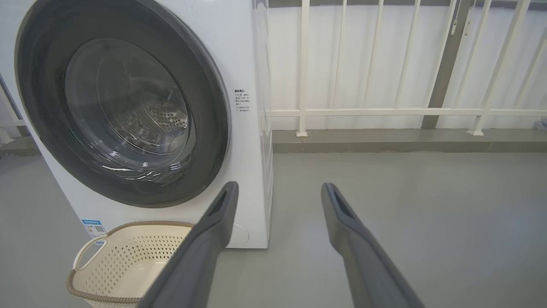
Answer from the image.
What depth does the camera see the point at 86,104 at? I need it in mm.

Around 480mm.

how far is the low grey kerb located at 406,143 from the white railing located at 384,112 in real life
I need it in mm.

Roughly 212mm.

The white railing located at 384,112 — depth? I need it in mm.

It's roughly 1162mm from the lens.

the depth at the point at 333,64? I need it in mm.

Roughly 1139mm.

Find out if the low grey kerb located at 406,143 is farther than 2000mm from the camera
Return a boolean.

false

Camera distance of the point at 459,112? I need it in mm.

It's about 1154mm away.

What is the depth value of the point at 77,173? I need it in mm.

It's 493mm away.

